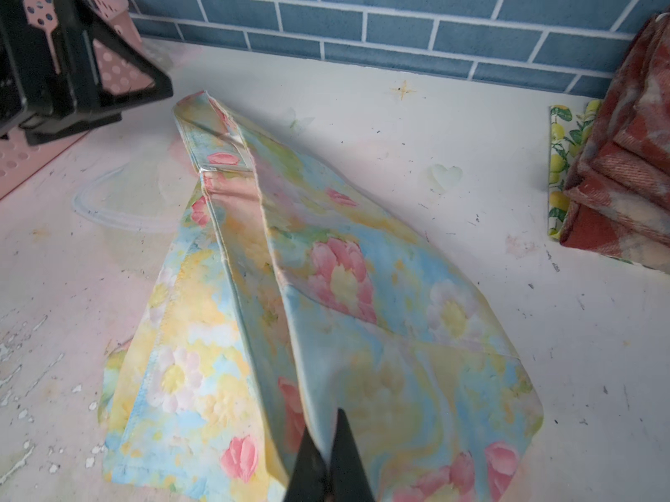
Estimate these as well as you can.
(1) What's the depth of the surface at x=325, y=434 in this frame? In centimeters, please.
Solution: 8.2 centimeters
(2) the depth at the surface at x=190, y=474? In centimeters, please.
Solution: 21.0 centimeters
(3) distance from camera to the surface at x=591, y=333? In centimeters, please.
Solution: 25.5 centimeters
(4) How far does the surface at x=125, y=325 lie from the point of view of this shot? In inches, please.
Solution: 10.4 inches
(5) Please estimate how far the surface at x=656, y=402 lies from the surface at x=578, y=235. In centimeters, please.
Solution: 13.6 centimeters
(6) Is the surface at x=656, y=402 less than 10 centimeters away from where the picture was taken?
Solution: No
